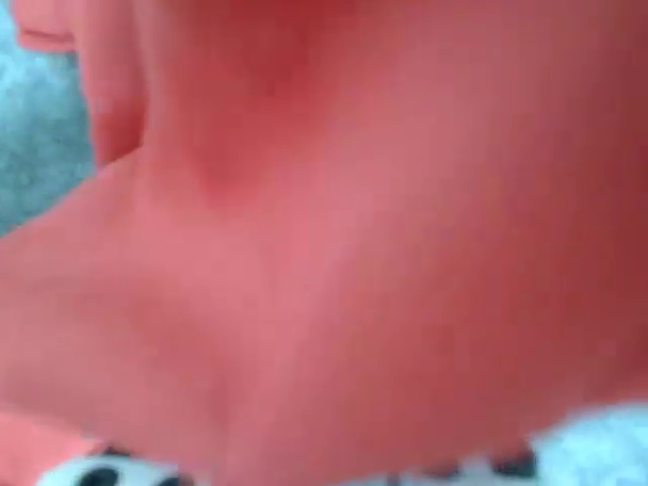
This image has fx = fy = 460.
Looking at pixel [136, 464] and pixel [51, 41], what sits nearer the lens is pixel [136, 464].
In camera coordinates, pixel [60, 163] has a depth of 11.1cm.
The camera sees pixel [21, 178] at a depth of 11.2cm.
Taking depth into account, pixel [15, 112] and pixel [60, 163] are 1.4cm apart.
The photo places pixel [23, 83] at a depth of 10.4cm.
Pixel [15, 50] has a depth from the camera of 10.1cm.
